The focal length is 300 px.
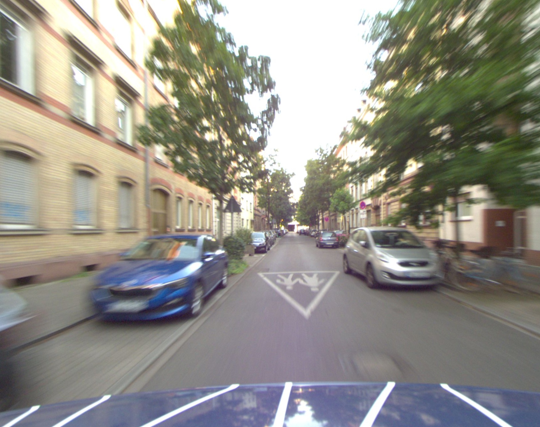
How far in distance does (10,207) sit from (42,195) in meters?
0.81

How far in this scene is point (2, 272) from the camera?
714 centimetres

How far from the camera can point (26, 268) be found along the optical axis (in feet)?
25.6

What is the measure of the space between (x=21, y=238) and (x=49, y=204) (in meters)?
1.31

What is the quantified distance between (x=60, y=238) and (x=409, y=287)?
374 inches

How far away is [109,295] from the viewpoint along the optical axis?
15.3ft

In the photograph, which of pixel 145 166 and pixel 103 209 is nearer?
pixel 103 209

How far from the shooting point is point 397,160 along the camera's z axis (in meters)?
8.30

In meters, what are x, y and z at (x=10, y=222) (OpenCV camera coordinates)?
(-6.18, 0.26, 7.70)

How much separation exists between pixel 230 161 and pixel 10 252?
24.1 ft

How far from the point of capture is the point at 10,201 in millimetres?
7740

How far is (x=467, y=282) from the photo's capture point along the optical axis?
6868 mm

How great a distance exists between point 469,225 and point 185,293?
45.9 ft

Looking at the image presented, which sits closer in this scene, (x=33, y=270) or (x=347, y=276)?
(x=33, y=270)

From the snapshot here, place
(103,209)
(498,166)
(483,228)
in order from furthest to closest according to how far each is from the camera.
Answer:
(483,228), (103,209), (498,166)

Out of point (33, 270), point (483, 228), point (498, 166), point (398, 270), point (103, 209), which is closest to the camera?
point (498, 166)

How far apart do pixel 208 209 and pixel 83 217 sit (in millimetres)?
14603

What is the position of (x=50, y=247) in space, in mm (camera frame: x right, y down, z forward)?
(-5944, 951, 8645)

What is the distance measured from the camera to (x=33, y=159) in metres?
8.22

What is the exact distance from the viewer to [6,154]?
7519 mm

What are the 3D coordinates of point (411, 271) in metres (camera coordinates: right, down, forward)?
(3.36, 1.39, 6.86)

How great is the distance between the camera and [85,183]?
10419 millimetres

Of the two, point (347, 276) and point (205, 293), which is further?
point (347, 276)
